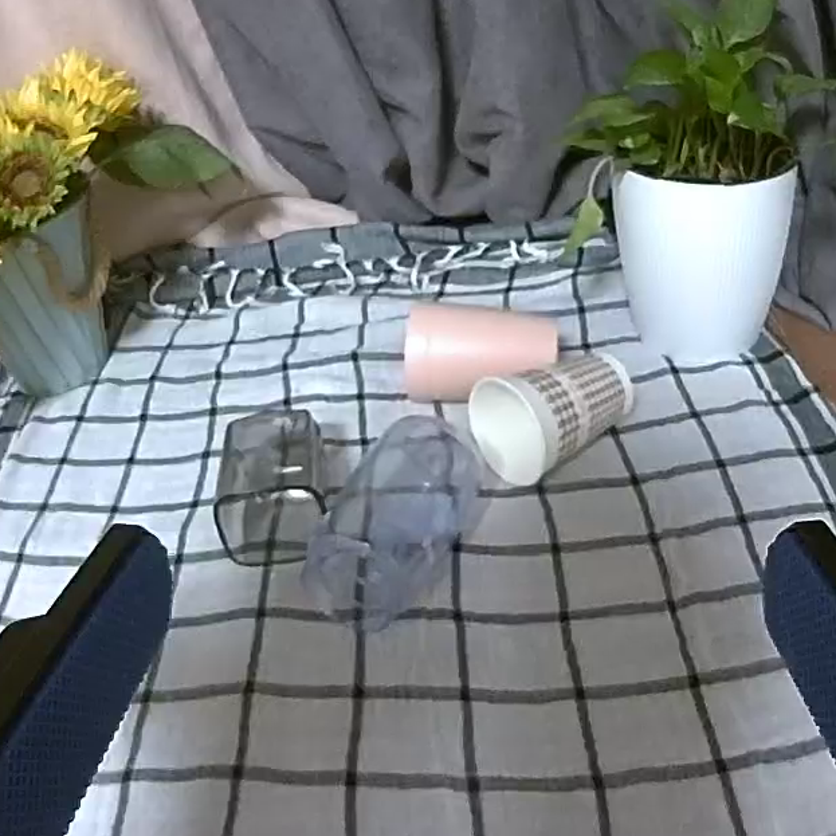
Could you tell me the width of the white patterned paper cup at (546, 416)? Looks like 0.057 metres.
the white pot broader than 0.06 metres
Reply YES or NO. YES
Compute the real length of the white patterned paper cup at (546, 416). That's around 0.107 metres.
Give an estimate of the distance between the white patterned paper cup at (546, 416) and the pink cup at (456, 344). Estimated: 0.102 metres.
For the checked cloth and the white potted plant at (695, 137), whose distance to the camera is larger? The white potted plant is the more distant one.
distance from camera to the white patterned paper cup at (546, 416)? Somewhere near 0.490 metres.
